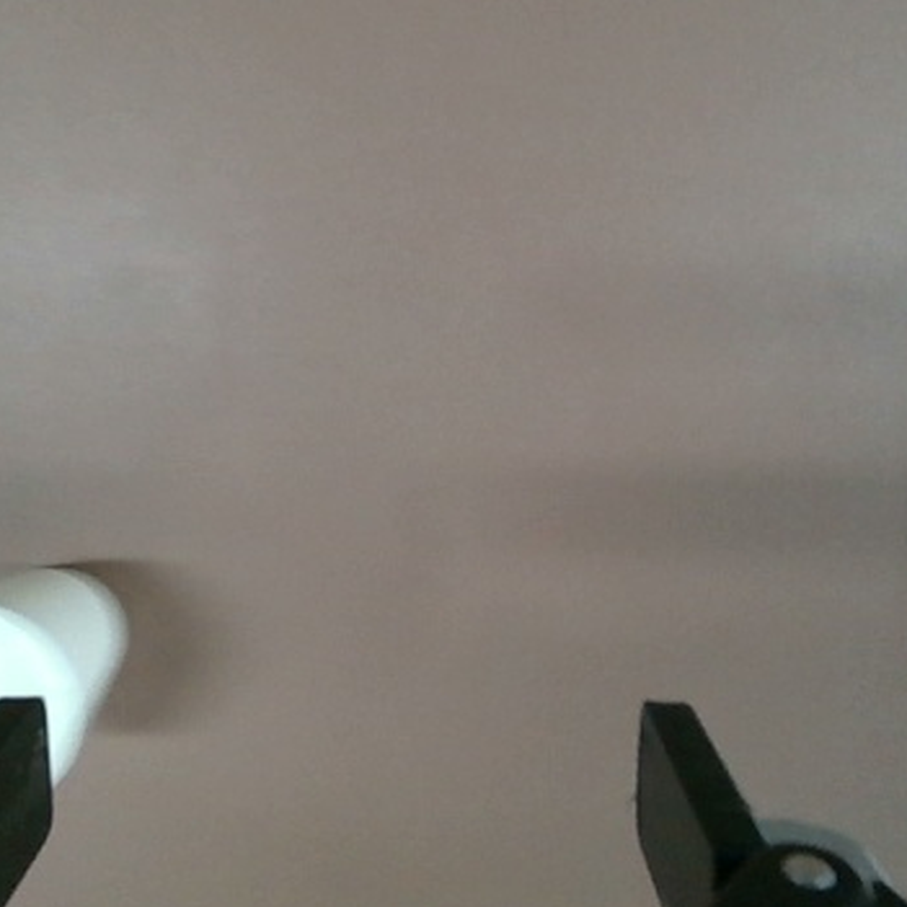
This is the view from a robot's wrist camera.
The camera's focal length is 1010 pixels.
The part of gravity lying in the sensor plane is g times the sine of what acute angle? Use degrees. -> 10°
